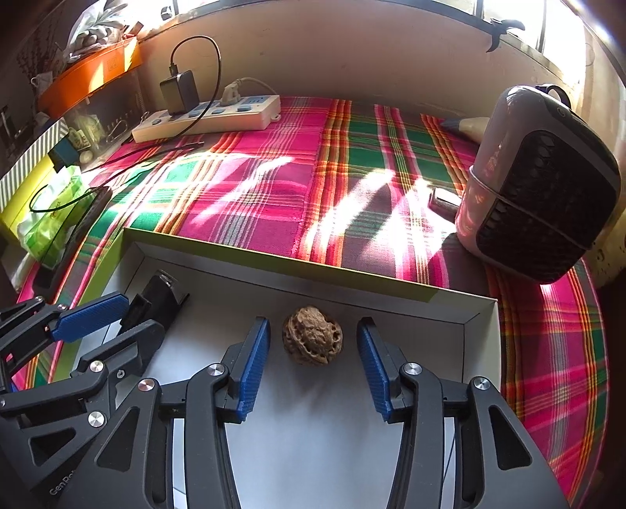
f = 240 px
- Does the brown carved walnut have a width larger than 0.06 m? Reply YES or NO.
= NO
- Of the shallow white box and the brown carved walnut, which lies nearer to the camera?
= brown carved walnut
